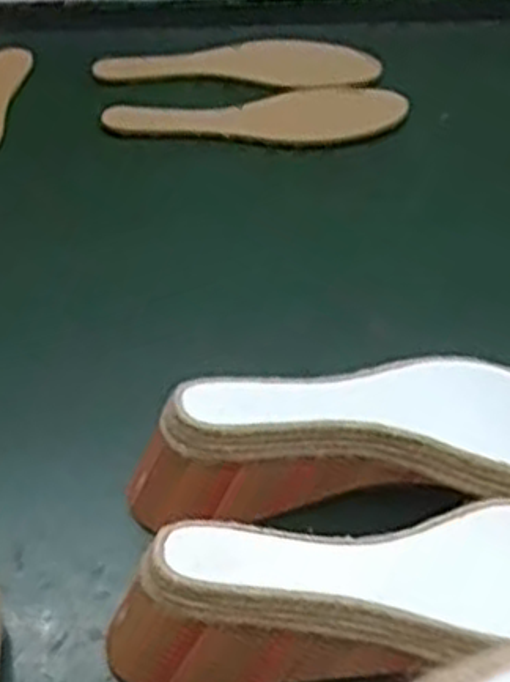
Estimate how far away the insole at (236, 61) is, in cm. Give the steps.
Endpoints: (92, 65), (382, 65)
True span ≈ 24.3 cm
Apparent span = 382 − 92 = 290 px
Focal length ≈ 1030 px
Depth = focal length × true span ÷ apparent span = 1030 × 24.3 ÷ 290 = 86.3 cm
